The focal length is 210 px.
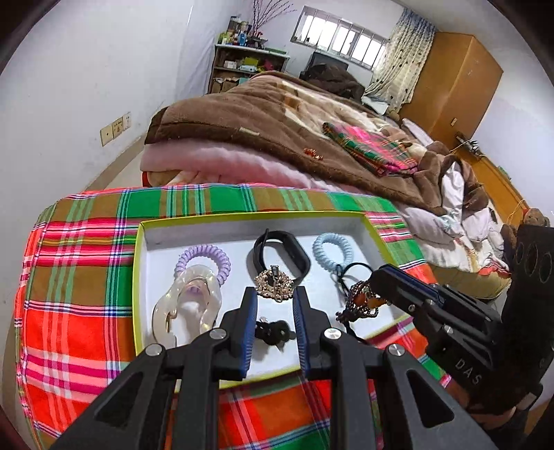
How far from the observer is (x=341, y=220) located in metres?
0.27

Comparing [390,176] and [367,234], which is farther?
[390,176]

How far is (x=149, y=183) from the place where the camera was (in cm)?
43.3

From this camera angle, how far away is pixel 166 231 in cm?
19.4

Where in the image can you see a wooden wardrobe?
[450, 87]

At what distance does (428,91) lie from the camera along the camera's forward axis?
1375mm

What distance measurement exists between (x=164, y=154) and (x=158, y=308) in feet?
1.16

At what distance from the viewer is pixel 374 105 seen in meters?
1.86

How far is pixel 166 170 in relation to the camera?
39.3 centimetres

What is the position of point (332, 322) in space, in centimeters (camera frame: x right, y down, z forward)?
(5.9, 8.6, 19.8)

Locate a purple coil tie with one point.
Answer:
(204, 261)

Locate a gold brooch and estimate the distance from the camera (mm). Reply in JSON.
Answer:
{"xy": [274, 285], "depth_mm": 143}

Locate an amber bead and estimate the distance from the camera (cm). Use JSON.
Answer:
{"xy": [362, 301], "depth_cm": 15.3}

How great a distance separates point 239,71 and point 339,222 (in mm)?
2148

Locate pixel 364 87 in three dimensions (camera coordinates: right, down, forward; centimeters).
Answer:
(105.7, -174.7, 185.2)

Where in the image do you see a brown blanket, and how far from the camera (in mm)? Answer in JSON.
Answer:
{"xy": [277, 132], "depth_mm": 452}

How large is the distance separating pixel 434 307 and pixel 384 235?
239 millimetres

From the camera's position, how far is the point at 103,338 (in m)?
0.13

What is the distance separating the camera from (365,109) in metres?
1.39

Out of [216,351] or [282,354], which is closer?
[216,351]

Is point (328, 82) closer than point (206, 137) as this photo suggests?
No

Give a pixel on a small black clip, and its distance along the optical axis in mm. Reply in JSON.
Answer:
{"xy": [274, 331], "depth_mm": 153}

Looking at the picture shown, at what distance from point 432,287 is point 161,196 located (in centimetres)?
30.3
